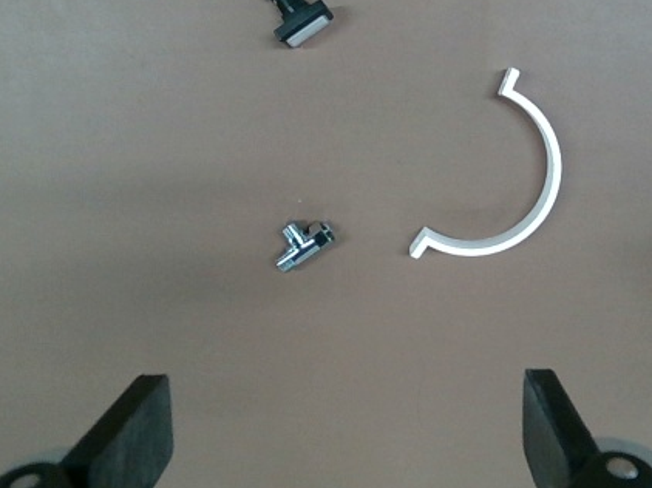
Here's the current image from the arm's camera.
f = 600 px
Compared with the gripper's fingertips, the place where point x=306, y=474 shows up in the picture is lower.
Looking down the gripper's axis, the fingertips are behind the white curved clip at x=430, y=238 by 387 mm.
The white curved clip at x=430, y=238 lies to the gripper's right.
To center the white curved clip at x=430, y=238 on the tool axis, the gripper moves 49 mm to the right and 45 mm down.
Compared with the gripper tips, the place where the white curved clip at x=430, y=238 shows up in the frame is higher.
